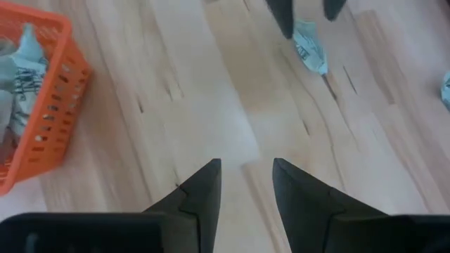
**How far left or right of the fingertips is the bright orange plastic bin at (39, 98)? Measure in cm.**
Left by 12.0 cm

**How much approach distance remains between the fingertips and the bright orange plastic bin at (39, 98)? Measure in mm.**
35 mm

